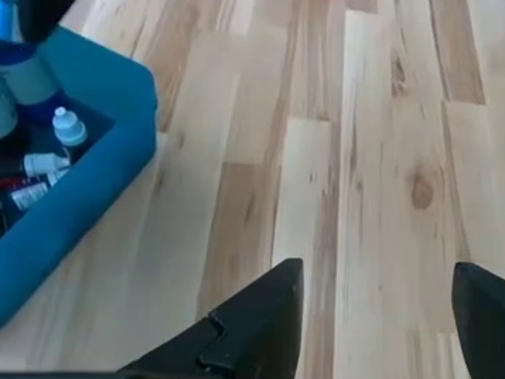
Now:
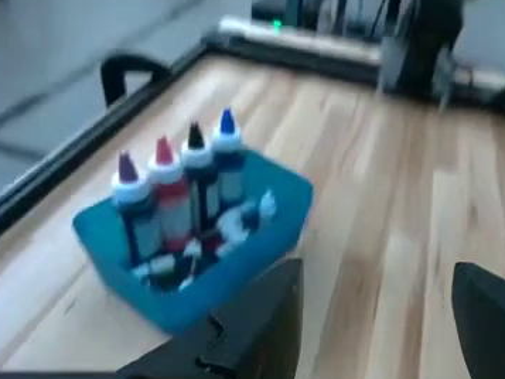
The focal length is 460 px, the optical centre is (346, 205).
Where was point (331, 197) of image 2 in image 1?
[199, 72]
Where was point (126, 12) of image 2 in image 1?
out of view
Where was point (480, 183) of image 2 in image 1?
[408, 23]
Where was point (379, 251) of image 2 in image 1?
[274, 147]
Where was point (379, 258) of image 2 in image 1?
[274, 158]
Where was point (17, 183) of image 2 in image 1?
out of view
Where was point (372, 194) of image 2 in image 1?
[261, 57]
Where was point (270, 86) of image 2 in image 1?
out of view
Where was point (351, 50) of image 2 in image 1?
out of view
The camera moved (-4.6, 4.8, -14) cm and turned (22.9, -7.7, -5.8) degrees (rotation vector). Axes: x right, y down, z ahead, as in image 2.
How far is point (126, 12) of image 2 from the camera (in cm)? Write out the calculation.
Same point in image 1: out of view, so can't triangulate
Depth by eye ≈ 333.2 cm
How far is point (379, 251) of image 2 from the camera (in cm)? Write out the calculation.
Same point in image 1: (274, 147)
Lens distortion: small
Corrected for the turn = (274, 147) rotated by (-22.9, 7.7, 5.8) degrees = (333, 330)
Parallax in y = 330 - 251 = 79 px
Pixels from centre = 330 - 205 = 125 px
Depth = (focal length * move down - pixels from centre * move ahead) / parallax = (460 * 4.8 - 125 * (-14)) / 79 = (2208 - (-1750)) / 79 = 3958 / 79 = 50.1 cm
